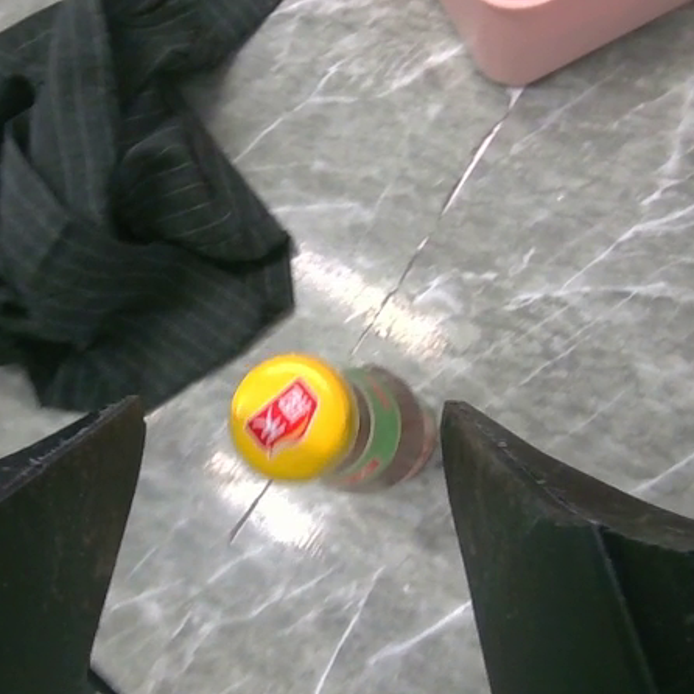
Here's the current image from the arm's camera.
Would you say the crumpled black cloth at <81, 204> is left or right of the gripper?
left
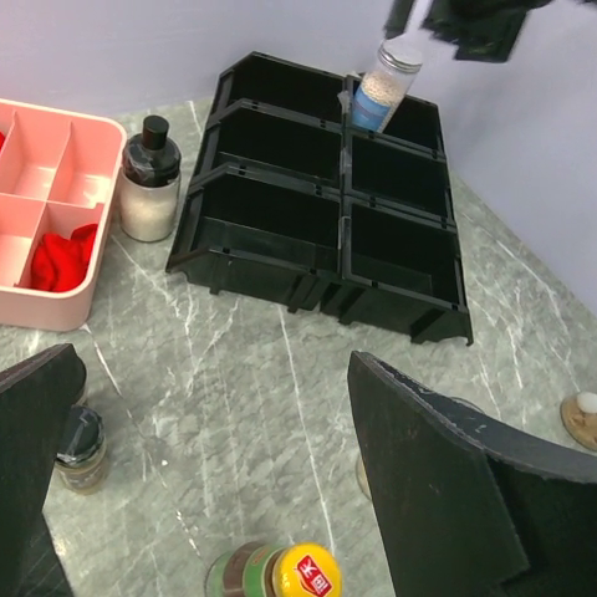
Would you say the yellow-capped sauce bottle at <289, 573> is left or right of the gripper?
right
